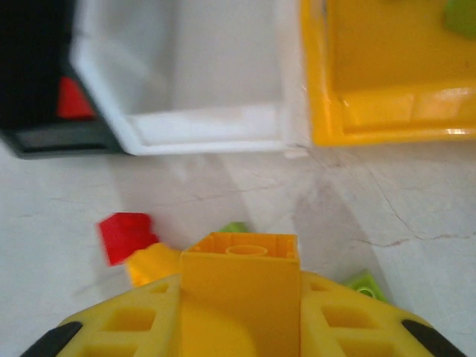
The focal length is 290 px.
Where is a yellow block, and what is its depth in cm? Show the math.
Pixel: (240, 277)
Edges: (182, 294), (299, 294)
Apparent size = 299 - 182 = 117 px
Actual size ≈ 2.9 cm
Distance from the camera = focal length · actual size / apparent size = 290 · 2.9 / 117 = 7.2 cm
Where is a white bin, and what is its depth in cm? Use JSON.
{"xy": [184, 76], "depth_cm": 22.3}
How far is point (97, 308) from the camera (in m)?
0.067
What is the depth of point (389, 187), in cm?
16.6
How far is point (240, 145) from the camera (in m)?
0.167
